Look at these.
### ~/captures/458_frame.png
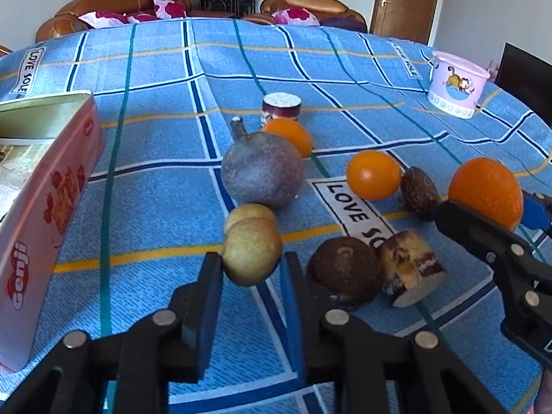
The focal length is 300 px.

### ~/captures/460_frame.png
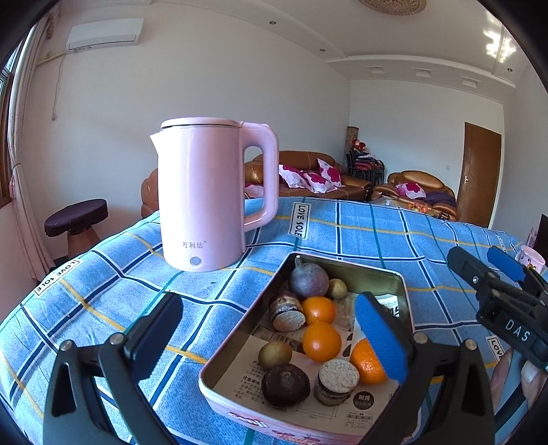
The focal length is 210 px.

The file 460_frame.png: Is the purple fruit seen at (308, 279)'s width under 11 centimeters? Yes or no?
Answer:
yes
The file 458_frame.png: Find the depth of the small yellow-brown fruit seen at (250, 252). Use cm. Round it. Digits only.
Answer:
11
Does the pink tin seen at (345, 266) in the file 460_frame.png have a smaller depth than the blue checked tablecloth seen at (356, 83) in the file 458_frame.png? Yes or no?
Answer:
yes
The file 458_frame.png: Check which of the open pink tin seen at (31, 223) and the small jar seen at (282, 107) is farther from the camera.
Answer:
small jar
